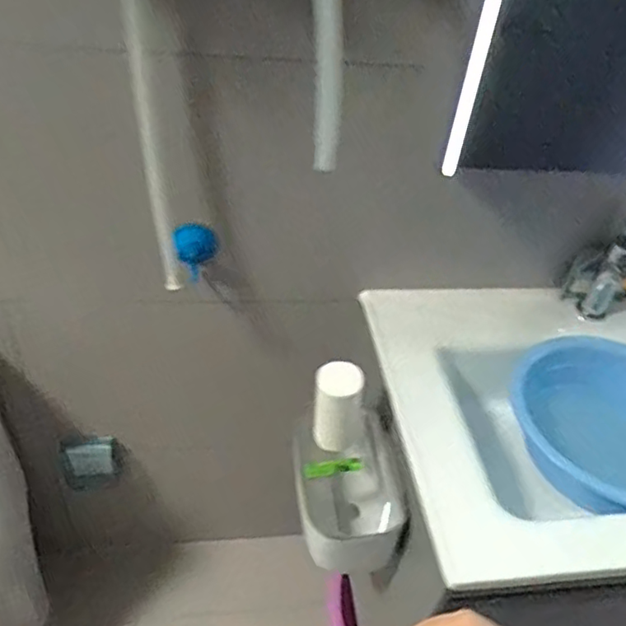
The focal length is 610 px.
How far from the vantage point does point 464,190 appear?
1.120 metres

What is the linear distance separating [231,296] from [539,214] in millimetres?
613

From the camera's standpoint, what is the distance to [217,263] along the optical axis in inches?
40.29

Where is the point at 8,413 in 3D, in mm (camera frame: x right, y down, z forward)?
(-596, 196, 1189)

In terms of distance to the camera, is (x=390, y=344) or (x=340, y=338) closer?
(x=390, y=344)

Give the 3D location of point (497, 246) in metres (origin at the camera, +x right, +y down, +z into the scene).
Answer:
(0.368, -0.132, 1.212)

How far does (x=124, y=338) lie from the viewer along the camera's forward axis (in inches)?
44.76

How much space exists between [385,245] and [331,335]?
227mm

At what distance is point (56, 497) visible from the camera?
1.348 m

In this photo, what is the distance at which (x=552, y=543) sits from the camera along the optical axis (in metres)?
0.831

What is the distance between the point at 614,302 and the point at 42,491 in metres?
1.217

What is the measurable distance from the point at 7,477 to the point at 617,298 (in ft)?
4.099

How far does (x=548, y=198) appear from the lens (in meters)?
1.161

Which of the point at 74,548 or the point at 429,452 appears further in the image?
the point at 74,548

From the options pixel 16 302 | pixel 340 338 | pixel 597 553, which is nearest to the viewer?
pixel 597 553

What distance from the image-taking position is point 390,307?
1008 millimetres

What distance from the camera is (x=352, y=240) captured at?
1.128 meters

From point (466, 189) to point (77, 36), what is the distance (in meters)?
0.740

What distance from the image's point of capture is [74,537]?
140.6 centimetres

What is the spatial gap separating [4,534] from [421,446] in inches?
39.74

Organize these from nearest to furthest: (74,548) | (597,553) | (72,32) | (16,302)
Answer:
1. (72,32)
2. (597,553)
3. (16,302)
4. (74,548)

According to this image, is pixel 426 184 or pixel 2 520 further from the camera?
pixel 2 520

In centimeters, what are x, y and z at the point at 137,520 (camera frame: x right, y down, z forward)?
(-42.0, 49.7, 145.5)
